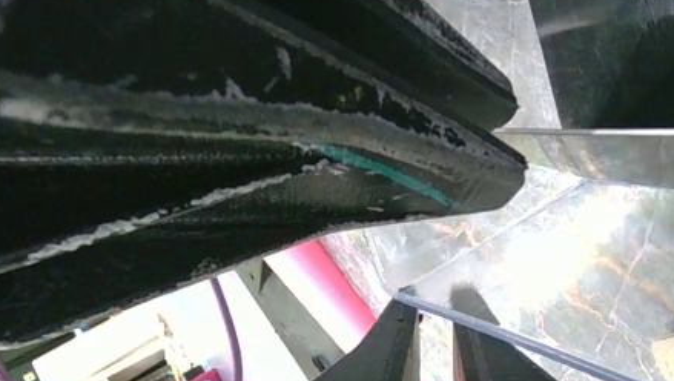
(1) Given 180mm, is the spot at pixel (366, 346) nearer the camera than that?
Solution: yes
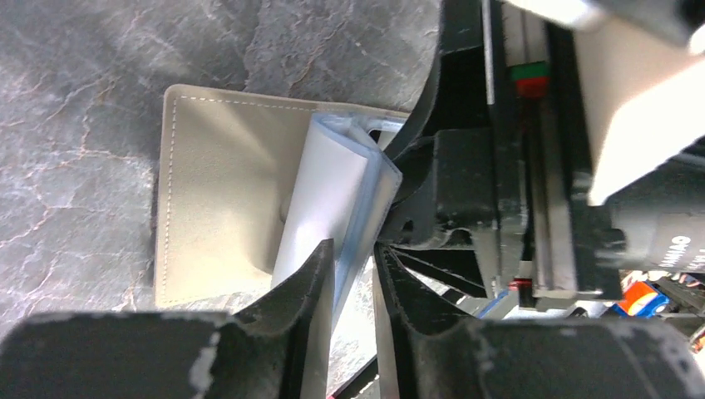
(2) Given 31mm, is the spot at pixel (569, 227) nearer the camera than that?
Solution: no
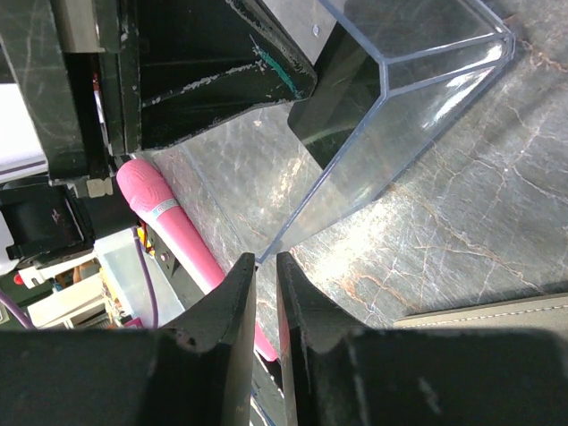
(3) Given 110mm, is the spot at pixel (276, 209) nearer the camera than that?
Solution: no
